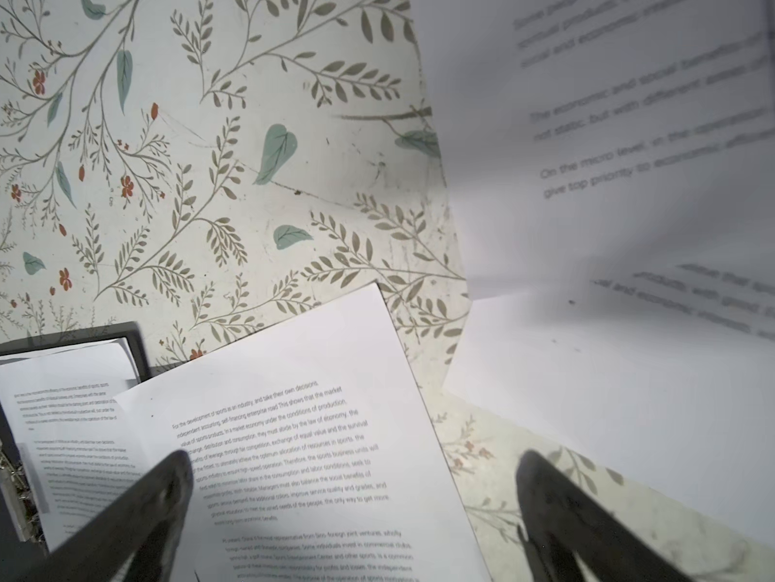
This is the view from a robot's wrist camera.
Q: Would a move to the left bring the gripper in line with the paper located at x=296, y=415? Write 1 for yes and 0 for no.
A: 1
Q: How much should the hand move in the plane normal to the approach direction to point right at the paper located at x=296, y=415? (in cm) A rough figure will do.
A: It's 3 centimetres left and 6 centimetres down.
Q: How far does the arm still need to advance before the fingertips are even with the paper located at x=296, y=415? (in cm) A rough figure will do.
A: Around 7 centimetres to go.
